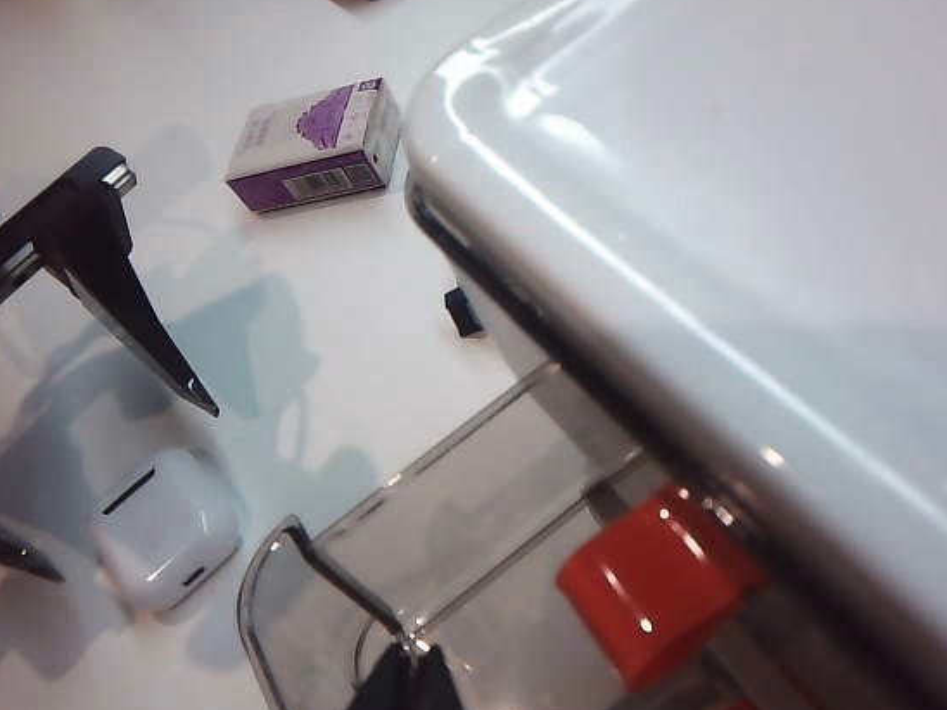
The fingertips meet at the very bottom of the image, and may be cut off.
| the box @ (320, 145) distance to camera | 358 mm |
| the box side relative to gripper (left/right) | left |
